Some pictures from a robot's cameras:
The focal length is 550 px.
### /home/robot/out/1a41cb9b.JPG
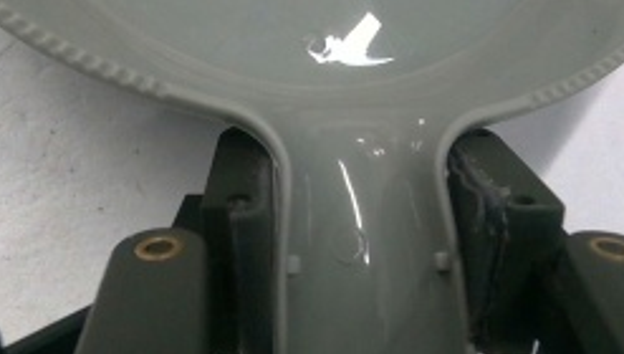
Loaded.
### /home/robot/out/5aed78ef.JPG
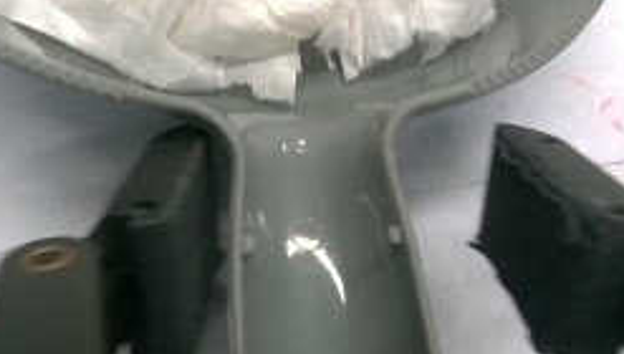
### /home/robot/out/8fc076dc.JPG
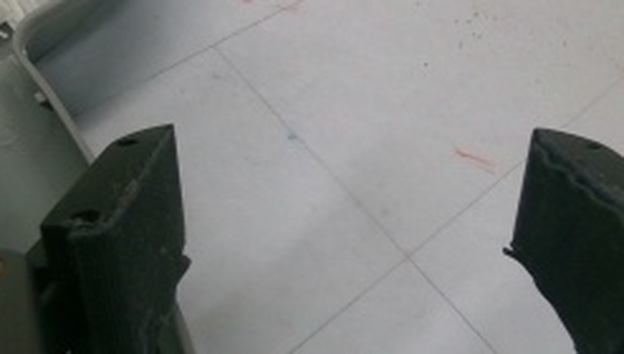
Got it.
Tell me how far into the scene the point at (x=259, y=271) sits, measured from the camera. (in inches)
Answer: 5.6
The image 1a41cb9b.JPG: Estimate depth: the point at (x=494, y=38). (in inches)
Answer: 4.9
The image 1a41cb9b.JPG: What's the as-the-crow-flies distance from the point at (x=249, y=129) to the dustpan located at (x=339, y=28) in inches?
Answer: 1.7
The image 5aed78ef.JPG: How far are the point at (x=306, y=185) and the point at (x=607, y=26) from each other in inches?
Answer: 4.3
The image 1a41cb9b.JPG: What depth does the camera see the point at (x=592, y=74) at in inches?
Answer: 4.0
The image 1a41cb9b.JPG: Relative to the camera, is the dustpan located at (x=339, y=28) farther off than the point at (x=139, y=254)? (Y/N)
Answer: Y
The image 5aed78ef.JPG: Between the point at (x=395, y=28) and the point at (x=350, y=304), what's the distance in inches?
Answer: 2.4
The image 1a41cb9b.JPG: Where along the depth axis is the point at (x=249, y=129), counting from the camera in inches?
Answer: 3.7
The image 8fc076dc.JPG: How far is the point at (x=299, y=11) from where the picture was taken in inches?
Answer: 7.5
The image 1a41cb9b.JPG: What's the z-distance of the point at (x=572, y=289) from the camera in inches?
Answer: 2.8
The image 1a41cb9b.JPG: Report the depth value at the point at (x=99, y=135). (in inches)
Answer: 4.8
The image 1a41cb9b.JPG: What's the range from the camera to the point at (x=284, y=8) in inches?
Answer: 4.9
